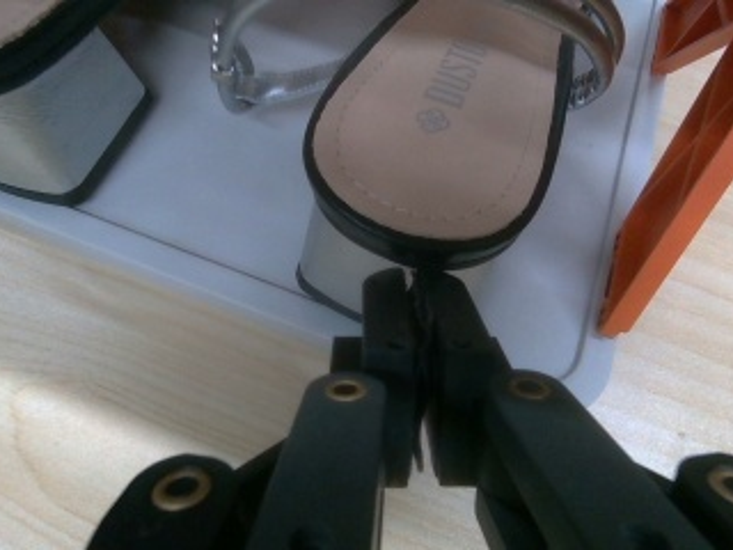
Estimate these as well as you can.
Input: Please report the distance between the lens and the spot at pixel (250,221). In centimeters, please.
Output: Around 15.2 cm.
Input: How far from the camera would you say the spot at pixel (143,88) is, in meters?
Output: Around 0.164 m.
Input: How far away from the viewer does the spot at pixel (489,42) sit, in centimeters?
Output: Around 10.0 cm.
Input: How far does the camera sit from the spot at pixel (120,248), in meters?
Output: Around 0.149 m.
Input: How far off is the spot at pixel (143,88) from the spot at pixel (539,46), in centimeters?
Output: Around 12.7 cm.
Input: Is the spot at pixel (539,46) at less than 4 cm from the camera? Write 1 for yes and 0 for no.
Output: 0
